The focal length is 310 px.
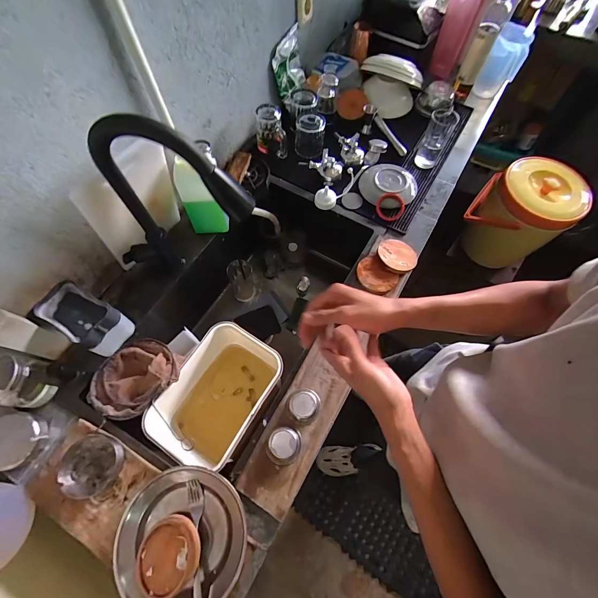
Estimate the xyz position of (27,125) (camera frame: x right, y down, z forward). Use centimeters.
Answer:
(-40.5, -25.8, 45.9)

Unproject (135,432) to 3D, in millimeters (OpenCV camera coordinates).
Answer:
(-321, 263, 604)

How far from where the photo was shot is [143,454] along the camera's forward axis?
0.585 meters

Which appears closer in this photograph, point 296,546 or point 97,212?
point 97,212

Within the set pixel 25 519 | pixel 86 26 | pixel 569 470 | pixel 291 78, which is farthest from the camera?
pixel 291 78

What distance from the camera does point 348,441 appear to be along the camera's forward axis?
149.9 centimetres

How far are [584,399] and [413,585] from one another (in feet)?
4.940

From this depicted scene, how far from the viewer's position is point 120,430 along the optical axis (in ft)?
1.957

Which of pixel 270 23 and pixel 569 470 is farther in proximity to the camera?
pixel 270 23

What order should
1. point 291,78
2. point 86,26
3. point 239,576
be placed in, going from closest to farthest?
point 86,26 < point 239,576 < point 291,78

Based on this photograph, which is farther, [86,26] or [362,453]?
[362,453]

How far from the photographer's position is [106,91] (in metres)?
0.537

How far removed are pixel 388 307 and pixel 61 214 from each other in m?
0.596

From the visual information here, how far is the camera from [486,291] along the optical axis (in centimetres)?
48.1

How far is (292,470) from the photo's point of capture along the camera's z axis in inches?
22.66

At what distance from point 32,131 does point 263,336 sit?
2.153 feet

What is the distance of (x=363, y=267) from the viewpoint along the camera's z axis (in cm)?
75.4

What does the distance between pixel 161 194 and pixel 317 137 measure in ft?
1.620

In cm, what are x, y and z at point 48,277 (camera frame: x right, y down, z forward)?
(-49.1, -4.1, 60.3)

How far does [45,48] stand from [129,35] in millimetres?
142

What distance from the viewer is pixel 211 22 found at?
66.0 centimetres

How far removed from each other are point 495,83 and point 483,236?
527 mm

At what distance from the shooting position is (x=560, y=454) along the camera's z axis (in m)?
0.255
